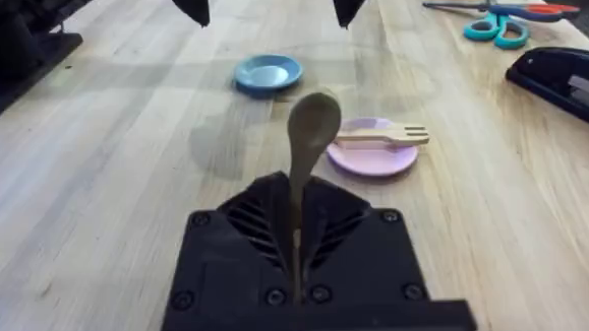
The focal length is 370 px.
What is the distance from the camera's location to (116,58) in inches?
19.17

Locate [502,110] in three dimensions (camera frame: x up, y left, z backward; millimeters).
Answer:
(57, -212, -381)

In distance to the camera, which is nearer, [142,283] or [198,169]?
[142,283]

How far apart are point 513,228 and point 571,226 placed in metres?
0.042

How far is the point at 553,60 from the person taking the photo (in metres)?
0.379

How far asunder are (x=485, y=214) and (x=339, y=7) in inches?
7.44

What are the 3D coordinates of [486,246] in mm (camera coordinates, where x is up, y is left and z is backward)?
(-56, -134, -259)

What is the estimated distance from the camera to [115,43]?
522 mm

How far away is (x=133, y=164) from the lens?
12.99 inches

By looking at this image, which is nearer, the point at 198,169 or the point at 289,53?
the point at 198,169

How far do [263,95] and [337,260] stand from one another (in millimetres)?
312

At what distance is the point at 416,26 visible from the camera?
0.542 meters

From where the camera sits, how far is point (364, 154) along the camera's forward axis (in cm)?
32.8

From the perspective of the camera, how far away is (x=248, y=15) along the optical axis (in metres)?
0.590

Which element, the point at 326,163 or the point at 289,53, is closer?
the point at 326,163

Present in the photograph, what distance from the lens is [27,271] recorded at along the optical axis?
0.821 ft

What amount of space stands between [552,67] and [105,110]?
0.468m
